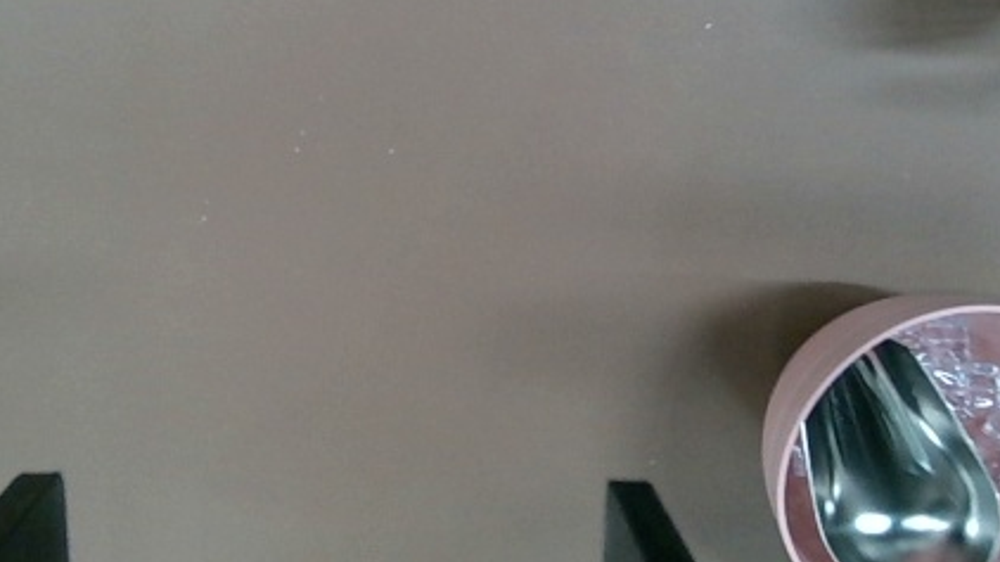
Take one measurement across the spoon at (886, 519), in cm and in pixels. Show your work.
Physical size ≈ 9.7 cm
Edges: (833, 556), (980, 457)
Size in pixels = sqrt((980 - 833)^2 + (556 - 457)^2) = 177 px
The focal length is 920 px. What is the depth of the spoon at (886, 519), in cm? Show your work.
Distance from the camera = focal length * physical size / size in pixels = 920 * 9.7 / 177 = 50.4 cm
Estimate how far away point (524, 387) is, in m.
0.575
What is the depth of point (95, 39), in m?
0.521
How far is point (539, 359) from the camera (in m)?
0.571
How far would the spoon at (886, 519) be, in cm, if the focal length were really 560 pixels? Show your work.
Distance from the camera = focal length * physical size / size in pixels = 560 * 9.7 / 177 = 30.7 cm
